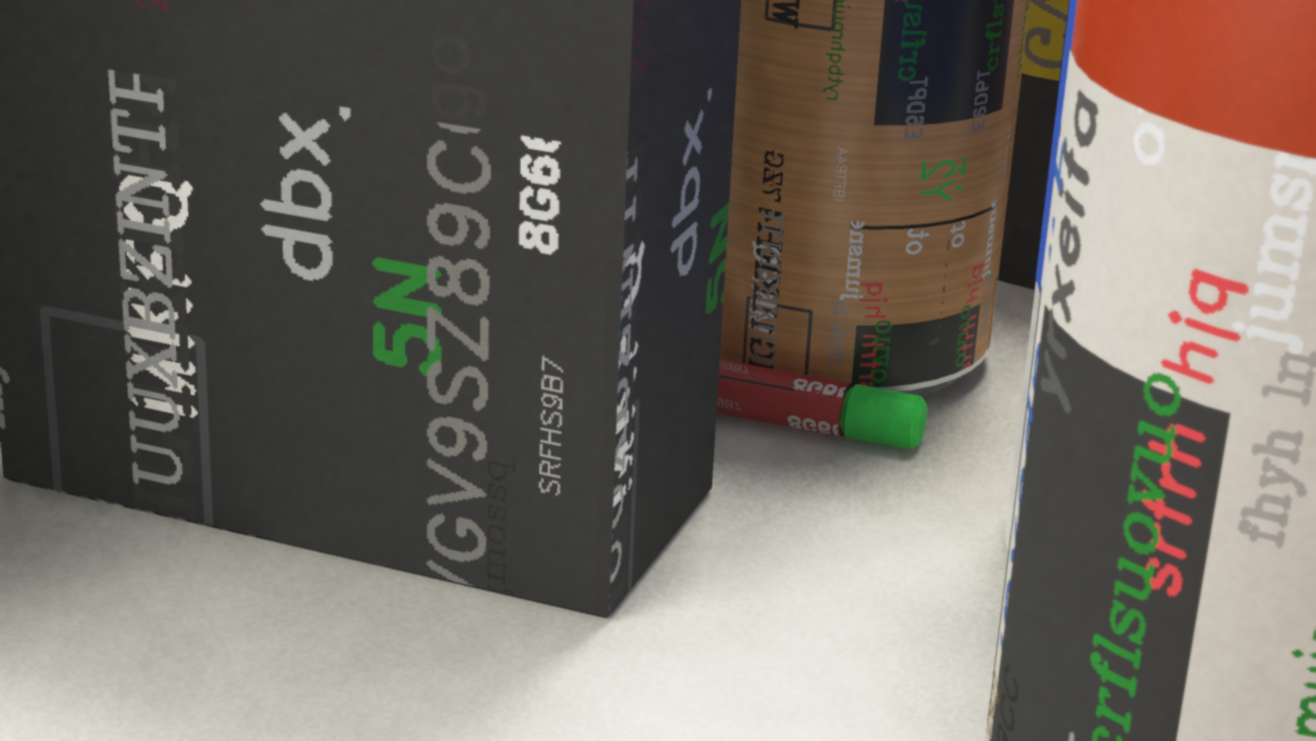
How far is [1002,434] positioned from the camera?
13.58 inches

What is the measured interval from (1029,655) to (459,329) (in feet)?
0.305

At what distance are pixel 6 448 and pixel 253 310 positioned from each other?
0.051 metres

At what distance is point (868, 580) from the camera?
0.300 m

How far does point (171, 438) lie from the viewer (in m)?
0.301

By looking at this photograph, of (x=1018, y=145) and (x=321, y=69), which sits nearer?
(x=321, y=69)

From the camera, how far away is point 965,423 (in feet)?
1.143

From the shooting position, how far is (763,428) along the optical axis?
0.343 meters

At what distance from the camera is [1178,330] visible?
0.627 ft

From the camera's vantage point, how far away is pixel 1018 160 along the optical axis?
1.300 feet

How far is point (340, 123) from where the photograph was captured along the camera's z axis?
0.273 meters

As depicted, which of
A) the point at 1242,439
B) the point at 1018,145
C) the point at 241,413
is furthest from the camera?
the point at 1018,145

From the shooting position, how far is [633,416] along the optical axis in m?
0.281

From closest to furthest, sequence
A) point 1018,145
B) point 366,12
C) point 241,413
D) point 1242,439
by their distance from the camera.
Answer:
point 1242,439, point 366,12, point 241,413, point 1018,145

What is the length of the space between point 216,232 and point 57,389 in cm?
3.9

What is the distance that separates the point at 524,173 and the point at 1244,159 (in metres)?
0.107

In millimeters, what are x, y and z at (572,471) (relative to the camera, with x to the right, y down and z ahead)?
(-11, 13, 280)

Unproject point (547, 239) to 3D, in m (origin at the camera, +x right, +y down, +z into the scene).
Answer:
(-0.014, -0.016, 0.269)

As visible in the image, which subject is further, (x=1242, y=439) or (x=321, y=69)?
(x=321, y=69)

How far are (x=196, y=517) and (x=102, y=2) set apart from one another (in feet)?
0.239

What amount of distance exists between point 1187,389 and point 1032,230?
210 mm

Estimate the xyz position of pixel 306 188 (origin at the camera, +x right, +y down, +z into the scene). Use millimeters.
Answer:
(-45, -23, 278)

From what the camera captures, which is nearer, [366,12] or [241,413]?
[366,12]
